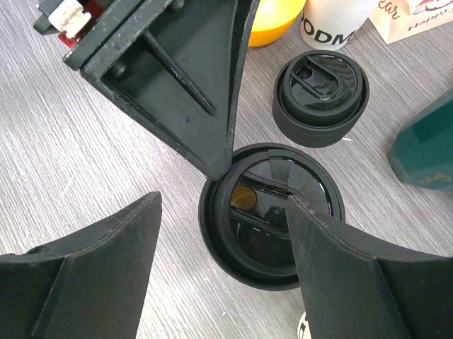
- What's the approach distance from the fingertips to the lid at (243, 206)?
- 0.2 inches or so.
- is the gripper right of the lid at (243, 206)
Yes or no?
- No
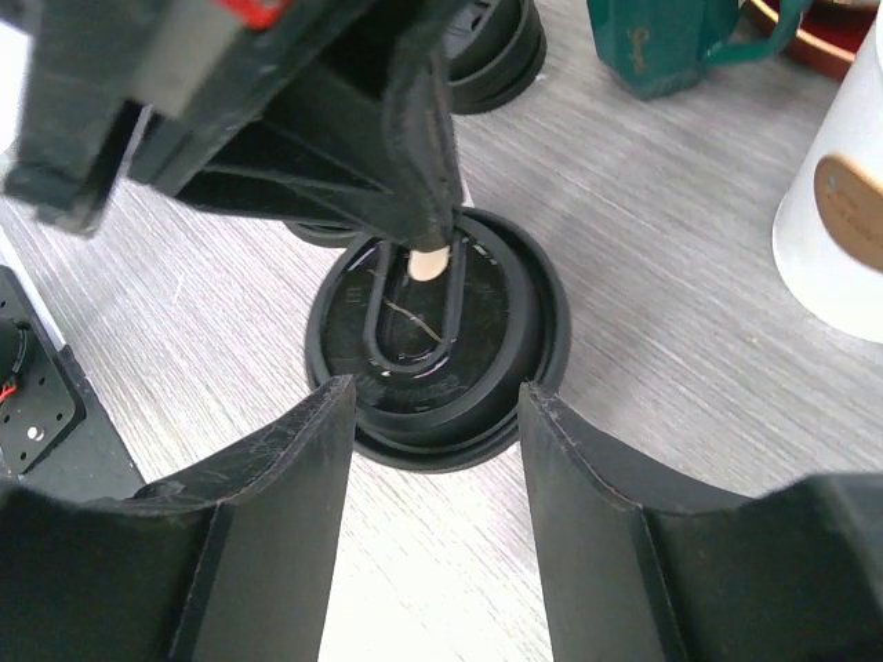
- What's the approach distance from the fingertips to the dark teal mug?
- 7.9 inches or so.
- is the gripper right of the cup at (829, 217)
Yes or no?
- No
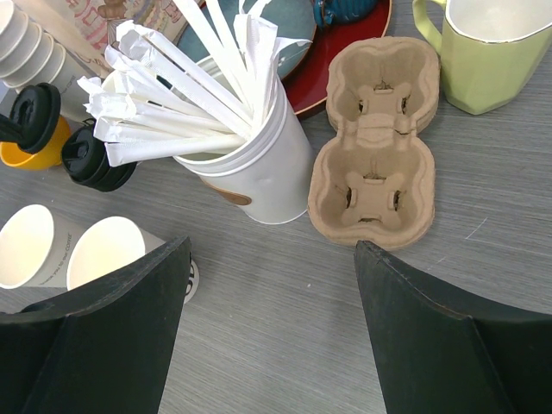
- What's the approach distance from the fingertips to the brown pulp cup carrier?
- 5.9 inches or so.
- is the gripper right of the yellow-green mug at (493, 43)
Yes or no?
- No
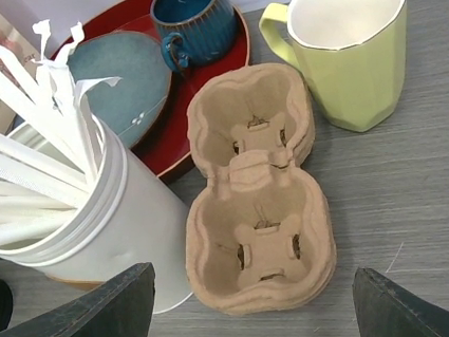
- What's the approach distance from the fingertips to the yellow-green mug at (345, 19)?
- 10.3 inches or so.
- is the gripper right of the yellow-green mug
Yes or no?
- No
